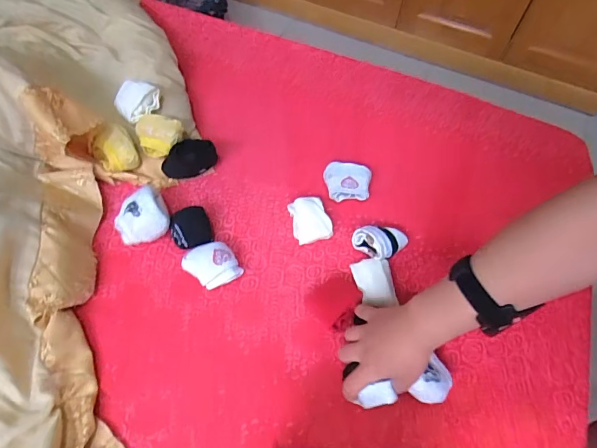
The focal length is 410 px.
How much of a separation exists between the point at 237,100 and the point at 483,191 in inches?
19.52

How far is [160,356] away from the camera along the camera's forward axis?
54.9cm

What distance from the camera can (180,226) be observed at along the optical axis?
0.609m

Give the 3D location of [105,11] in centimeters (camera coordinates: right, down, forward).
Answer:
(-37.0, -40.9, 80.1)

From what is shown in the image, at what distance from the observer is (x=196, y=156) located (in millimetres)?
655

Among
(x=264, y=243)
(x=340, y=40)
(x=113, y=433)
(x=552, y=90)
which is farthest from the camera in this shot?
(x=340, y=40)

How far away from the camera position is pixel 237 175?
71.8 cm

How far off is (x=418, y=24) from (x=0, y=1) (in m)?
1.382

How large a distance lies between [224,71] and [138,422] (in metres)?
0.657

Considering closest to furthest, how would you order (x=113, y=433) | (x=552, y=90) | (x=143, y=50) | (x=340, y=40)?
1. (x=113, y=433)
2. (x=143, y=50)
3. (x=552, y=90)
4. (x=340, y=40)

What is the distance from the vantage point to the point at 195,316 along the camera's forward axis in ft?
1.891

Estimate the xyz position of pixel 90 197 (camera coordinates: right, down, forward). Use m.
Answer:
(-0.321, -0.042, 0.648)

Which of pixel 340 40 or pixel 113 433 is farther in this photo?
pixel 340 40

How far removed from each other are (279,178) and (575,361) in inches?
20.23

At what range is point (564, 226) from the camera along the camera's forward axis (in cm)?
32.4

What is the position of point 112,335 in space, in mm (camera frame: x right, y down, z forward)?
(-250, 150, 564)

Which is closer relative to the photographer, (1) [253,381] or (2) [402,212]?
(1) [253,381]

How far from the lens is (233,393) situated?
1.741ft

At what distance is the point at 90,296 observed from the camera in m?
0.577

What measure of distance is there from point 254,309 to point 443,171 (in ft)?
1.374

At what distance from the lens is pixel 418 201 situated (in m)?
0.701

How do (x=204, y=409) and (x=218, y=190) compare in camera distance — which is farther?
(x=218, y=190)

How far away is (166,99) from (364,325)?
1.682 ft
